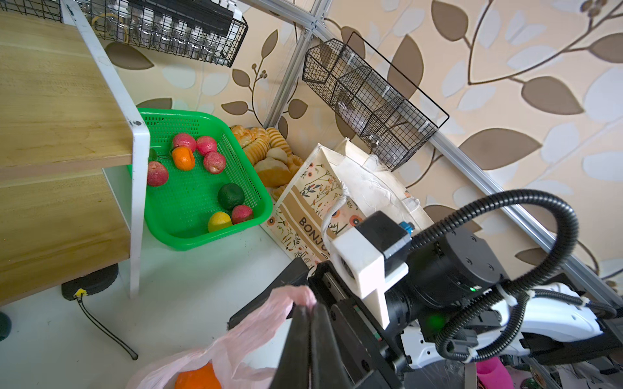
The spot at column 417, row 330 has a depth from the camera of 213 mm.
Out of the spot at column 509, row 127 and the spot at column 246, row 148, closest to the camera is the spot at column 509, row 127.
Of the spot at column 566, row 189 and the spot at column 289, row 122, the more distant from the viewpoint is the spot at column 289, row 122.
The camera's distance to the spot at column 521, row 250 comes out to 548 mm.
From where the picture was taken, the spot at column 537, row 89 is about 457 mm away.
